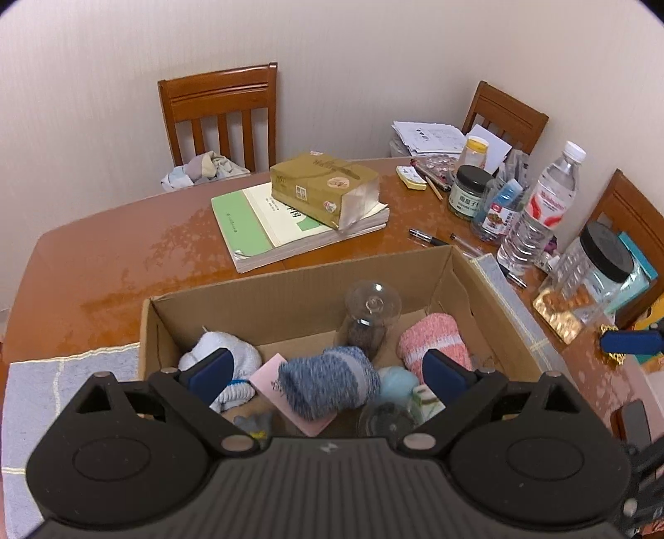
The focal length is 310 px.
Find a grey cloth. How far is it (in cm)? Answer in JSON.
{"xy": [540, 347], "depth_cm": 33.1}
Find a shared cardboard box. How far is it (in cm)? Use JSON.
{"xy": [291, 313], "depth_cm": 28.9}
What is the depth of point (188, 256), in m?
0.405
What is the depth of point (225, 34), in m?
0.697
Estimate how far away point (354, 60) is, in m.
0.905
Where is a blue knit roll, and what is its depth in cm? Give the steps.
Location: (335, 380)
Opposite edges: (285, 395), (374, 368)
Size in pixels = sqrt((374 - 285)^2 + (395 - 368)^2) = 93 px
Actual size ≈ 7.6 cm
Distance from the camera = focal length * actual size / size in pixels = 310 * 7.6 / 93 = 25.3 cm
